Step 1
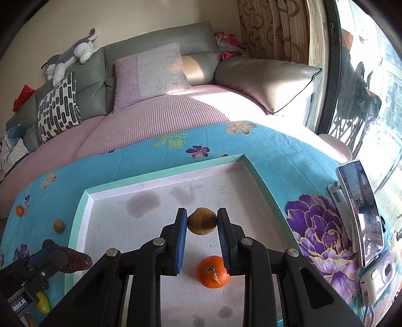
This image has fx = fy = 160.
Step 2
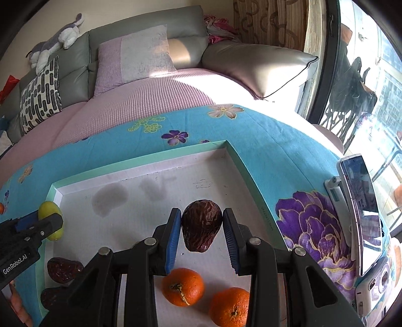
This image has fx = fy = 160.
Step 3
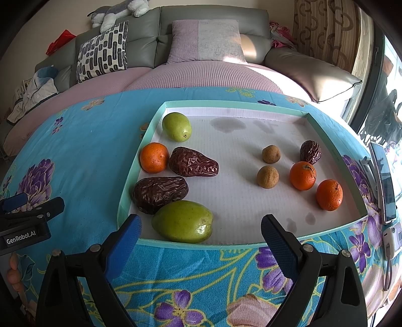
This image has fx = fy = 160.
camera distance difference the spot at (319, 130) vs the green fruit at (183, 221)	105mm
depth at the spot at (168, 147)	214mm
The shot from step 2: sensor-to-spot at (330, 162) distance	206mm
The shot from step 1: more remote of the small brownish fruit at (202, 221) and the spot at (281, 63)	The spot at (281, 63)
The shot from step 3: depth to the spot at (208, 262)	123mm
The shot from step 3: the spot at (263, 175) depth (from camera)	159mm
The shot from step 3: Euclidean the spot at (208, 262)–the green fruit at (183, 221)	49mm
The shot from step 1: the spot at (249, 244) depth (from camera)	76mm
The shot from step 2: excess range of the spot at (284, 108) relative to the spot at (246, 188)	170mm
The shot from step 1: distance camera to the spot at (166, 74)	627mm
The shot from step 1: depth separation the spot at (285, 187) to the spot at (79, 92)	484mm
